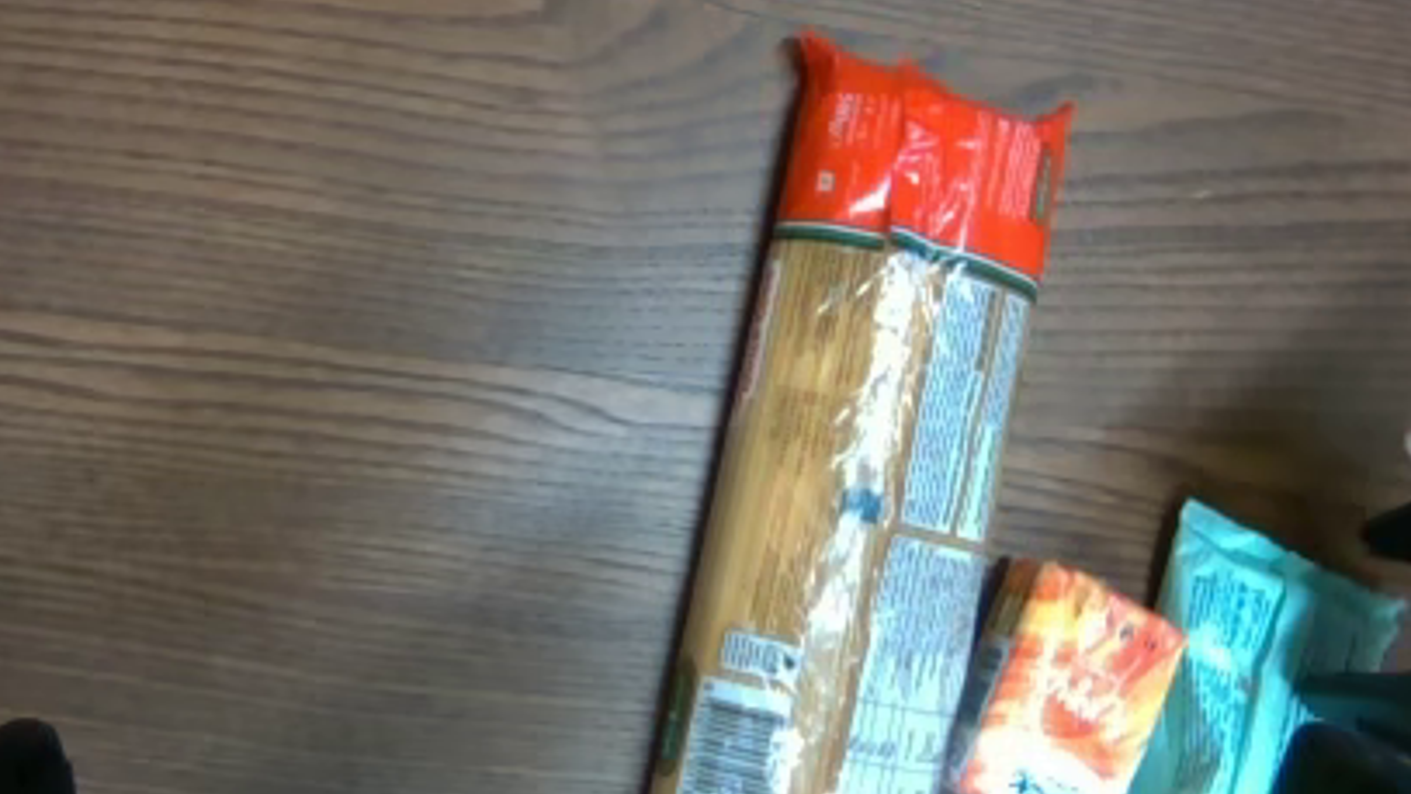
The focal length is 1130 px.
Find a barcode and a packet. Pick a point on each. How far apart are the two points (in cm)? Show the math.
Barcode: at (729, 771), depth ≈ 31.6 cm
Packet: at (1284, 622), depth ≈ 35.0 cm
Gap across the image ≈ 17.9 cm
Depth gap = 35.0 − 31.6 = 3.4 cm
Total distance = √(gap across the image² + depth gap²) = √(17.9² + 3.4²) = 18.2 cm
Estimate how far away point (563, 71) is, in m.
0.358
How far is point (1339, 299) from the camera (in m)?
0.387
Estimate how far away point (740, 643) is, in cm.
32.0
